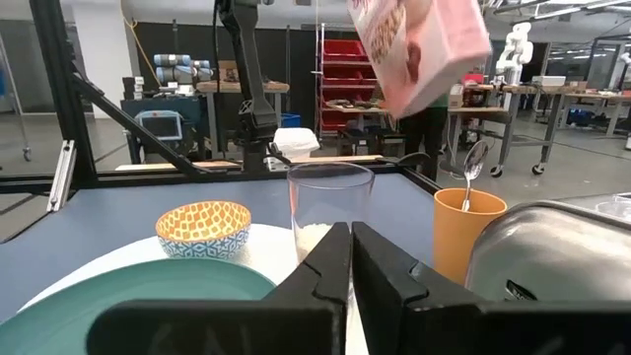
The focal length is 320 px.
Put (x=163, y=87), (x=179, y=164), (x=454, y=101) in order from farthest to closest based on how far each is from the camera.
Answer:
1. (x=454, y=101)
2. (x=163, y=87)
3. (x=179, y=164)

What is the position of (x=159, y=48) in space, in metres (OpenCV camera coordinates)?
(-1.630, -1.331, 3.248)

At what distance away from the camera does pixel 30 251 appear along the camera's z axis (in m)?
0.424

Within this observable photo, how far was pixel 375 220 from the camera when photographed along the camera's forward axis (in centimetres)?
53.3

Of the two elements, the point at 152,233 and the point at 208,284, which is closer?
the point at 208,284

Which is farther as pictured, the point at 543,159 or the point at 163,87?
the point at 543,159

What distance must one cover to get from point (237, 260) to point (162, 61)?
2220mm

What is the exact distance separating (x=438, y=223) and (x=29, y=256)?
1.716 ft

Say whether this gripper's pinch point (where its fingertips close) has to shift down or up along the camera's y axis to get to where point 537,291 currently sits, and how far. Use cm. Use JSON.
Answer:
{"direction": "down", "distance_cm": 2.9}

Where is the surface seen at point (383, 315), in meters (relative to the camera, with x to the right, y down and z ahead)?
(0.014, 0.030, 0.069)

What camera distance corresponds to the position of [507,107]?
3010 mm

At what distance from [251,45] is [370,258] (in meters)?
0.693

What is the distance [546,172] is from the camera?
3.143 meters

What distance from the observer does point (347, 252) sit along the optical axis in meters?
0.079

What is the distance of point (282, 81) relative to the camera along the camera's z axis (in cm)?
355.8

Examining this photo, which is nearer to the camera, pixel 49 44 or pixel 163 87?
pixel 49 44

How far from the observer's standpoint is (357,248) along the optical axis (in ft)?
0.287

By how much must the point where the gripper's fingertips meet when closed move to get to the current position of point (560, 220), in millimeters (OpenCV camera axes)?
(96, 0, 30)

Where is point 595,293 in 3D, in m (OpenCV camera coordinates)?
(0.098, 0.040, 0.112)

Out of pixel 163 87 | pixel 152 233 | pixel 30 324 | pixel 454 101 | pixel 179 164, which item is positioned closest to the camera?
pixel 30 324

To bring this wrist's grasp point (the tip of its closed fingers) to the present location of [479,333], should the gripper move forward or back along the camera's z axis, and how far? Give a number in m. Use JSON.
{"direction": "back", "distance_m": 0.074}

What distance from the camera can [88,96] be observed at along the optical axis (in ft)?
1.943

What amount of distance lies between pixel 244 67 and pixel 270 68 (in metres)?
2.994

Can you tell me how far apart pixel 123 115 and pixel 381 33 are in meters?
0.506

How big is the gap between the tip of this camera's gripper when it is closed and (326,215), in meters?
0.170

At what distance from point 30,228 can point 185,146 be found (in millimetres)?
2148

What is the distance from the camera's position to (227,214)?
1.462 feet
